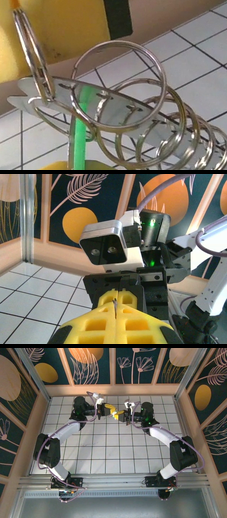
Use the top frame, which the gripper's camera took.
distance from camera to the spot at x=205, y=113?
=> Roughly 48 cm from the viewpoint.
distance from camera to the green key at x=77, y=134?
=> Roughly 8 cm from the viewpoint.
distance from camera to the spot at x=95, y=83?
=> Roughly 67 cm from the viewpoint.
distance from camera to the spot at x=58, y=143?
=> Roughly 55 cm from the viewpoint.
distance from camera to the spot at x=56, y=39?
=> Roughly 7 cm from the viewpoint.
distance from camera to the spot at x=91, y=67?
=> Roughly 73 cm from the viewpoint.
